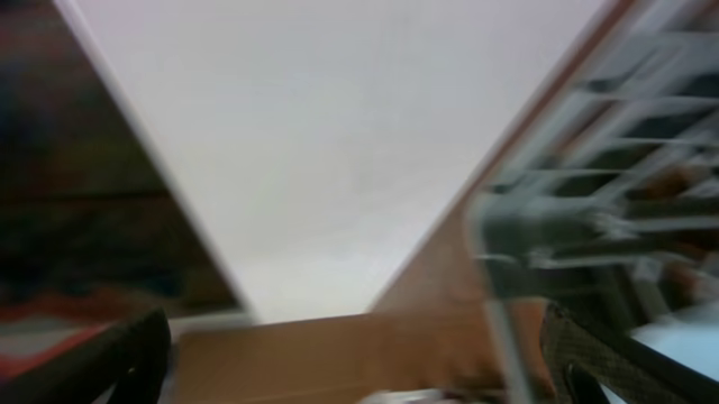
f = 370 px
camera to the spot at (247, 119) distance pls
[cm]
31.7
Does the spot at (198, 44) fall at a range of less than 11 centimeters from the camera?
No
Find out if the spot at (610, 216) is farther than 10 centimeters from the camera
Yes
